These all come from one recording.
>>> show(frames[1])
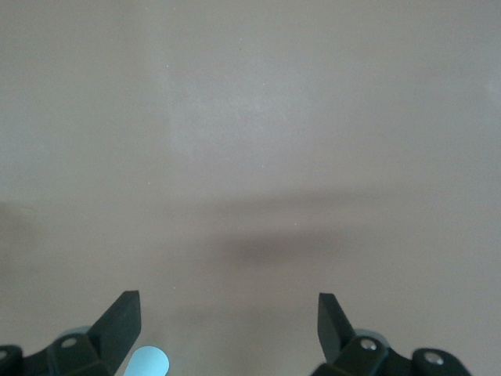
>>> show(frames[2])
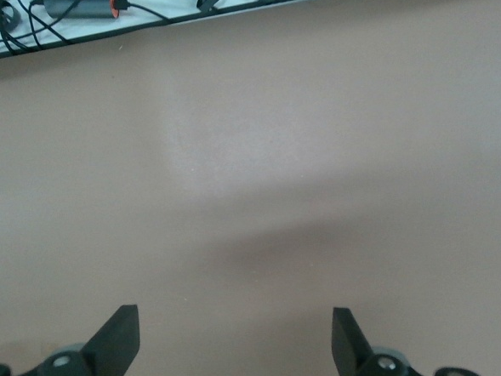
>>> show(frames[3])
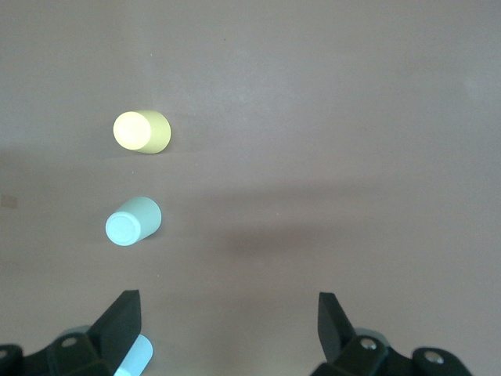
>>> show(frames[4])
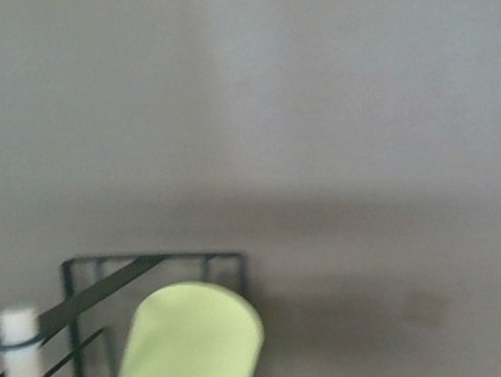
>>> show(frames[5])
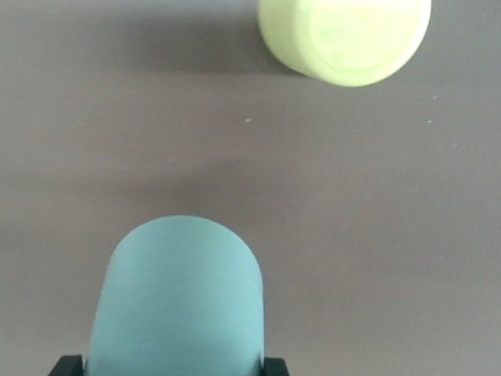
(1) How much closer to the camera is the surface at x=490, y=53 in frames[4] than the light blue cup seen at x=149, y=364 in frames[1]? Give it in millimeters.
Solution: 163 mm
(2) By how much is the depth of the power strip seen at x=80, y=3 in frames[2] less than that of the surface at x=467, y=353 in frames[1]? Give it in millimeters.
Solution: 93 mm
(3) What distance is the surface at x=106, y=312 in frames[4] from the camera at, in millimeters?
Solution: 461 mm
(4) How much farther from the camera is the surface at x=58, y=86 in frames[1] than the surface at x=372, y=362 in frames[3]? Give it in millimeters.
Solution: 424 mm
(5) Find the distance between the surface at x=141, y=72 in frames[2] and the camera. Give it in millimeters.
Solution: 499 mm
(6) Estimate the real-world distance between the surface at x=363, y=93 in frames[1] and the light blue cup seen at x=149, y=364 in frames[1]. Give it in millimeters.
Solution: 610 mm
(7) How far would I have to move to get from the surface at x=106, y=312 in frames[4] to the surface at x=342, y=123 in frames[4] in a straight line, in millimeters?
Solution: 222 mm
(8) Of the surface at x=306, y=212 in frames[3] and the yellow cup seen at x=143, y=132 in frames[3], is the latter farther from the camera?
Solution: No
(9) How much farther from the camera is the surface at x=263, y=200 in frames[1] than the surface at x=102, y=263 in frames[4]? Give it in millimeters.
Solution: 80 mm
